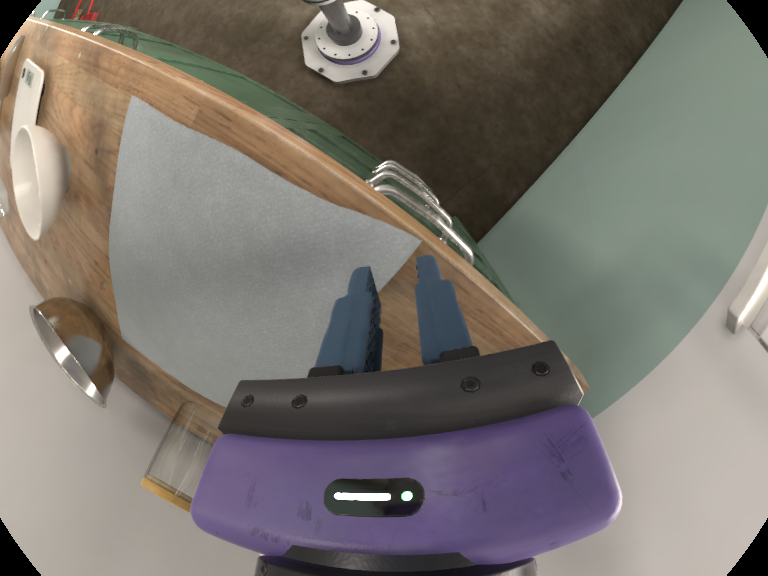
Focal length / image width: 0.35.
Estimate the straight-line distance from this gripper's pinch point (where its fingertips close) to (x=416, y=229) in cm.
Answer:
6.4

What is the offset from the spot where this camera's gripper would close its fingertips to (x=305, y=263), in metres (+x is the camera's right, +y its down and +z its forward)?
(-0.070, -0.016, 0.055)

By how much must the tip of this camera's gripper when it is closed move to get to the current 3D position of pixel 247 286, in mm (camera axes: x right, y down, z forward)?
(-131, 2, 69)

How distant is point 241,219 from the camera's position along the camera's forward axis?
190 millimetres

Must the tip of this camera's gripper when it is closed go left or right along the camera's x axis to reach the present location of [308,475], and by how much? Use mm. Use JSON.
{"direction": "left", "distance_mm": 23}

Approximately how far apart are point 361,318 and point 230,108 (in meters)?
0.181

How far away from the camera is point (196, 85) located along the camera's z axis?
0.445 feet

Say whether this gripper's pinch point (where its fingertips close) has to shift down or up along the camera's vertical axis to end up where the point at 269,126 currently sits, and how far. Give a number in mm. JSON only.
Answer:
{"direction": "up", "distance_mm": 115}

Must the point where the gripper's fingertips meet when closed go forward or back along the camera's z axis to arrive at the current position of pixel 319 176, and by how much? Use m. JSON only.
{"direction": "forward", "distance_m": 0.020}

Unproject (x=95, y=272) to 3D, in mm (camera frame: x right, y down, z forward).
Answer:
(-409, -22, 224)

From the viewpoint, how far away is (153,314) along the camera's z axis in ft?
0.823

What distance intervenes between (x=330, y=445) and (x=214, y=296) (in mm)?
239

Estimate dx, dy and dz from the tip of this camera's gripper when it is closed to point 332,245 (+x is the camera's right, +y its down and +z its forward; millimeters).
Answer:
(-47, -29, 47)

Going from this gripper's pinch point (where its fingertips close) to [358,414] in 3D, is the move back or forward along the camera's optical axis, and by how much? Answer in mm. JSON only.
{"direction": "back", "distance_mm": 96}

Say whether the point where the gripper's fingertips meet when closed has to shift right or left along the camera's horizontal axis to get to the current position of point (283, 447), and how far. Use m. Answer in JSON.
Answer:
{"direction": "left", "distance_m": 0.031}

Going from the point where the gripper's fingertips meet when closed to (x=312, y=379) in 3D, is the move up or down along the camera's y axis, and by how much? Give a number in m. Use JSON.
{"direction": "down", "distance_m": 0.028}

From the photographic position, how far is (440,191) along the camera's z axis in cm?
103.5

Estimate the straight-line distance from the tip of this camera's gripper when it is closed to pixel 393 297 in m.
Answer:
0.071

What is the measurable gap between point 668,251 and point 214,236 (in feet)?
2.589

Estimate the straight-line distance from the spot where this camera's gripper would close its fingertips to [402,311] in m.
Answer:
0.081
